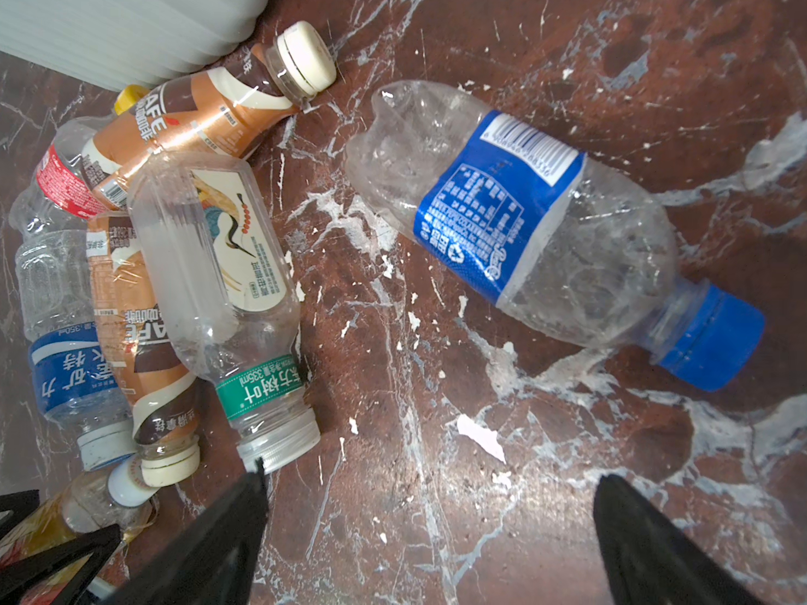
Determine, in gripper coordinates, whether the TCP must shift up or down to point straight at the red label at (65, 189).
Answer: up
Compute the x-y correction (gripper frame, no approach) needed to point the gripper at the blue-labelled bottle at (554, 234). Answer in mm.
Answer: right 48, up 41
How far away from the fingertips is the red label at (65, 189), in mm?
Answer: 317
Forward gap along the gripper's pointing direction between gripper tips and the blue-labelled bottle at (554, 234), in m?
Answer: 0.064
